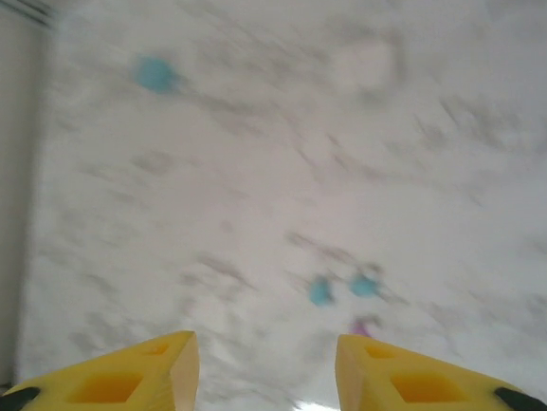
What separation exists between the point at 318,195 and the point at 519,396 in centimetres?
30.0

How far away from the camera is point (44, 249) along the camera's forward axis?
0.633m

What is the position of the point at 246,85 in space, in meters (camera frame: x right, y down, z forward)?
(-0.030, -0.136, 0.426)

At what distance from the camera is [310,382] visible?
0.341 m

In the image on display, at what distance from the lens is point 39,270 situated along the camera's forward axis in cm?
63.3

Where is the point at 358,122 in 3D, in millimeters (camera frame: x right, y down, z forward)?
(78, -76, 346)

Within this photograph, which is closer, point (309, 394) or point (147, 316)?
point (309, 394)

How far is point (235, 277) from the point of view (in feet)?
1.317

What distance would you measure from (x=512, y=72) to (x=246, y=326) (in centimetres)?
32.3

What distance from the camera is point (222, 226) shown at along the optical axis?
1.379 ft

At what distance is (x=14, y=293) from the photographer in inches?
26.99

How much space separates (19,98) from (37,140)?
103 mm

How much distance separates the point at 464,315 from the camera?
0.922 feet

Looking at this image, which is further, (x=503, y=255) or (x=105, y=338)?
(x=105, y=338)

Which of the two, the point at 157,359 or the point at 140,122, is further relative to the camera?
the point at 140,122

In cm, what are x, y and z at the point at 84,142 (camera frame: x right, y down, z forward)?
(-30.8, -10.2, 60.1)

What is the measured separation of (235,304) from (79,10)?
0.616m

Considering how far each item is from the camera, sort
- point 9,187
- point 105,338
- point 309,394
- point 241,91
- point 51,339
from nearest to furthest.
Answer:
point 309,394, point 241,91, point 105,338, point 51,339, point 9,187

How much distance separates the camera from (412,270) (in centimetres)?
30.5

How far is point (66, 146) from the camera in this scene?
2.067 feet

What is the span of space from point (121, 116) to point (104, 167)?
8.2 centimetres

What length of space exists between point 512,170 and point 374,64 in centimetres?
14.7

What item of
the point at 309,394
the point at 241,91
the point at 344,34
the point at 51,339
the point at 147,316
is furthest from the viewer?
the point at 51,339
